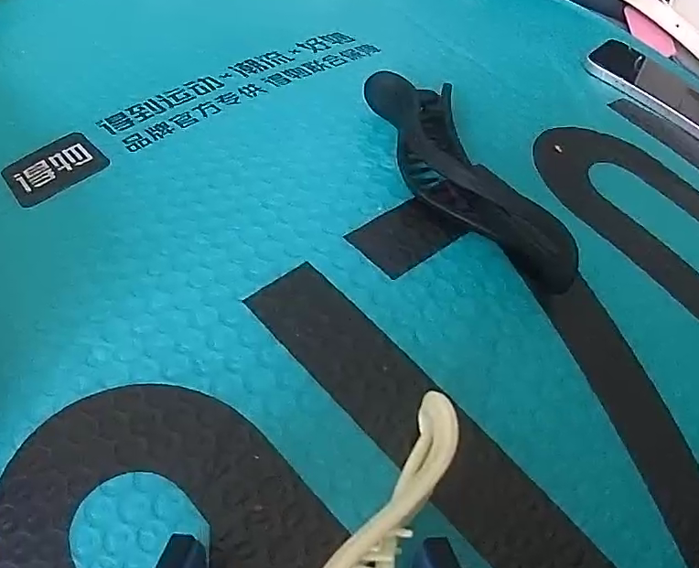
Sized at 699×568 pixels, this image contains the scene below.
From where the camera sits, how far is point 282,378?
0.488 ft

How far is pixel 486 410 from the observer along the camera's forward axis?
0.148m

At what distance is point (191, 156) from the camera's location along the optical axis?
20.9cm

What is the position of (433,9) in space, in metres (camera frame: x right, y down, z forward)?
(0.055, -0.180, 0.333)

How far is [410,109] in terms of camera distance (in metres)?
0.200

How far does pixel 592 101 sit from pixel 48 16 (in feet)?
1.116

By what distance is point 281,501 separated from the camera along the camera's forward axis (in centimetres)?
12.6

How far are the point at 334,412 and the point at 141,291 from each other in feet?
0.232

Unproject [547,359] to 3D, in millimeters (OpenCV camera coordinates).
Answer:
(60, 21, 161)

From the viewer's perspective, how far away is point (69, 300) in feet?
0.526

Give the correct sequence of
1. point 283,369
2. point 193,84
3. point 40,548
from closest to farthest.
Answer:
point 40,548
point 283,369
point 193,84

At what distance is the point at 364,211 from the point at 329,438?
0.085 m

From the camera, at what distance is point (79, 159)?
20.7cm

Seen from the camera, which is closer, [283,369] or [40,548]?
[40,548]

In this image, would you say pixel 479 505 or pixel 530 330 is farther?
pixel 530 330

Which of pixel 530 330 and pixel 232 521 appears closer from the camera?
pixel 232 521

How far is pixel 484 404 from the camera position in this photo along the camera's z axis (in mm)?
149

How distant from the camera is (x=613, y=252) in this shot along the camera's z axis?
19.6cm

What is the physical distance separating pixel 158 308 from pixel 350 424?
0.067 metres

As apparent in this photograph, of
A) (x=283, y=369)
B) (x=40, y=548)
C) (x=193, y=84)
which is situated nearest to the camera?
(x=40, y=548)

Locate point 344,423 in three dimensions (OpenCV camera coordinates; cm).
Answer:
(-0.1, 3.6, 14.2)

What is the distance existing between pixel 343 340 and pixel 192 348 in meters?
0.043

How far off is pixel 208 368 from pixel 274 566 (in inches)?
2.26
